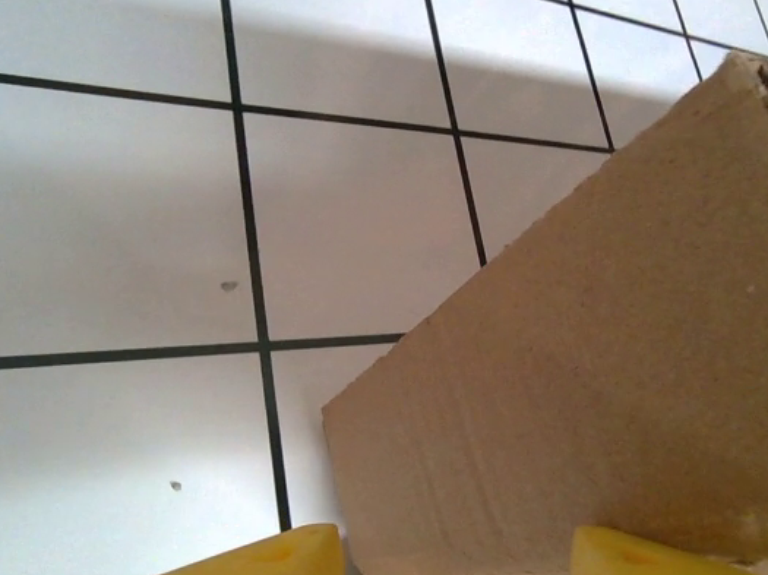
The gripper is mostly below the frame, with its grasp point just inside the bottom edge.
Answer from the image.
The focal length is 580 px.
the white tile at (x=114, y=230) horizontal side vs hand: left
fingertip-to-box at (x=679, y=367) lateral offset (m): 0.030 right
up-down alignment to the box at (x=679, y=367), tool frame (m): 0.035 up
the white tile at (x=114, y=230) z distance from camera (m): 0.197
